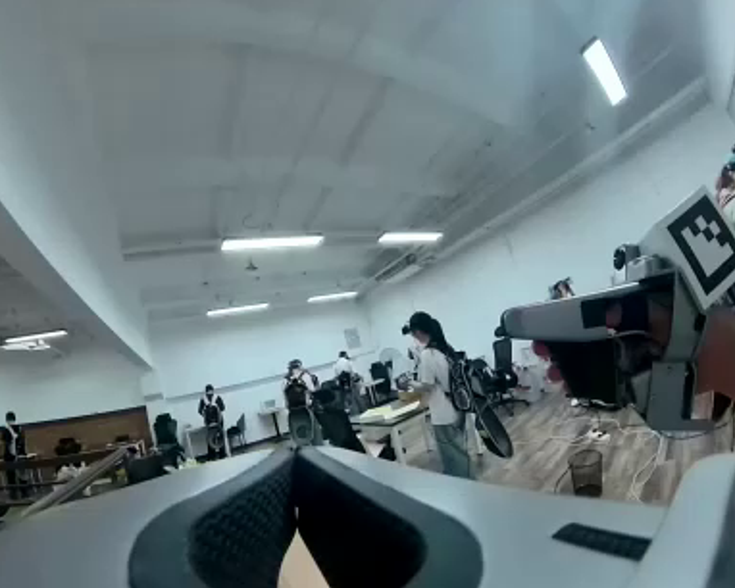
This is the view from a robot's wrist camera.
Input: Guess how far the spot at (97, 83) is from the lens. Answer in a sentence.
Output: It's roughly 1.36 metres from the lens.
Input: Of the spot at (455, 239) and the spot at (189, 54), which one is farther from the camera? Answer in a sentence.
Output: The spot at (455, 239) lies farther out.
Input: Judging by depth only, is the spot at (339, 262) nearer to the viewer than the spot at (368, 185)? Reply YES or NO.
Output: NO.
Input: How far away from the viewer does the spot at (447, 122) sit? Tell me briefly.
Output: Roughly 3.67 metres.
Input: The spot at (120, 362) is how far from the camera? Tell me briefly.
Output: About 4.46 metres from the camera.
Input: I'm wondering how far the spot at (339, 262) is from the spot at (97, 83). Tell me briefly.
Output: Looks like 5.43 metres.
